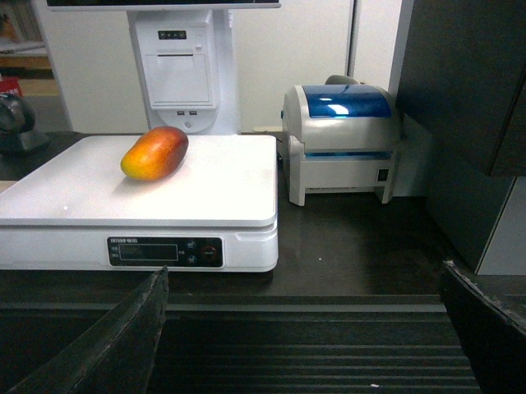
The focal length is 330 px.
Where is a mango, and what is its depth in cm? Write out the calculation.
Position in the image: (154, 153)
Endpoints: (139, 138), (173, 171)
Apparent size = √((173 − 139)² + (171 − 138)²) = 47 px
Real size ≈ 6.1 cm
Depth = focal length × real size ÷ apparent size = 330 × 6.1 ÷ 47 = 42.8 cm
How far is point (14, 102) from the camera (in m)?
0.728
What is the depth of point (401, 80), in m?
0.493
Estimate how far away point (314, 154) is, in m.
0.516
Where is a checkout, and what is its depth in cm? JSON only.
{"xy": [312, 345], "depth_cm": 42.0}
